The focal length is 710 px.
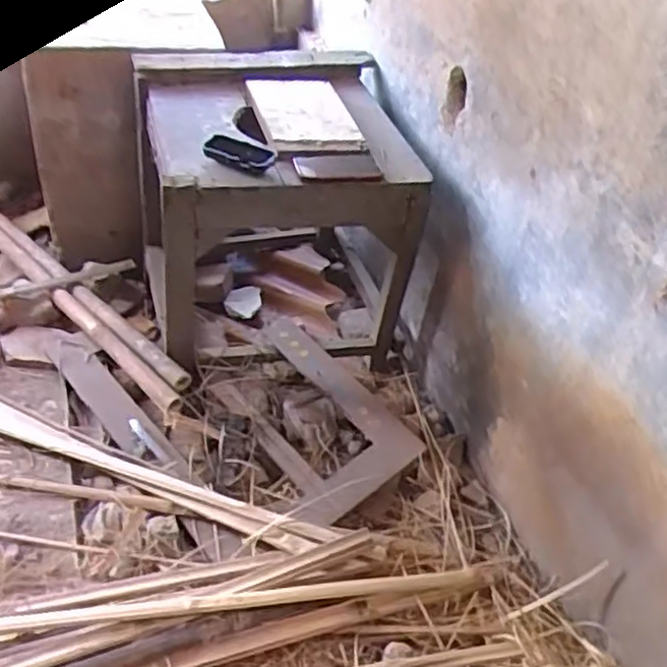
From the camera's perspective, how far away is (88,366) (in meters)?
1.300

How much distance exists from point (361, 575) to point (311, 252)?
760mm

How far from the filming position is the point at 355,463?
45.49 inches

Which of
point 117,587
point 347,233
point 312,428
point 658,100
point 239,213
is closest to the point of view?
point 658,100

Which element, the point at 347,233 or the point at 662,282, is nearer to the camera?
the point at 662,282

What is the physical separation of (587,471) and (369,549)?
12.99 inches

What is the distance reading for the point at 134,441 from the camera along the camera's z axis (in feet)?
3.835

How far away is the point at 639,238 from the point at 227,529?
696 millimetres

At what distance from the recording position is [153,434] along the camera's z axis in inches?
46.59

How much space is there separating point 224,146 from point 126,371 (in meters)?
0.441

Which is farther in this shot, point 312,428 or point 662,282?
point 312,428

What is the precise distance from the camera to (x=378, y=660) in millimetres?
941

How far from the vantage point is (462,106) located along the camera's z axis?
118.2cm

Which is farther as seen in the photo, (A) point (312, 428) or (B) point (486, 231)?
(A) point (312, 428)

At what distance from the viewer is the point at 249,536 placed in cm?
104.5

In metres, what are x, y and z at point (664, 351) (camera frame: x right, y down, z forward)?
(0.369, 0.020, 0.788)

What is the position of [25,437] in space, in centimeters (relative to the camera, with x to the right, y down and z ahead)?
(-50.7, 17.2, 116.8)

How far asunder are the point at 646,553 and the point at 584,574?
0.115 metres

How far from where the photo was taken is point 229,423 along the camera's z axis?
1190 mm

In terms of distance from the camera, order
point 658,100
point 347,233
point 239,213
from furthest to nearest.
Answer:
point 347,233 > point 239,213 > point 658,100

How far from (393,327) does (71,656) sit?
0.763m

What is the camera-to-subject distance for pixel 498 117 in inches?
41.73

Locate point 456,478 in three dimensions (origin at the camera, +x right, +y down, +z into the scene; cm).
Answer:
(20.7, 24.5, 119.7)
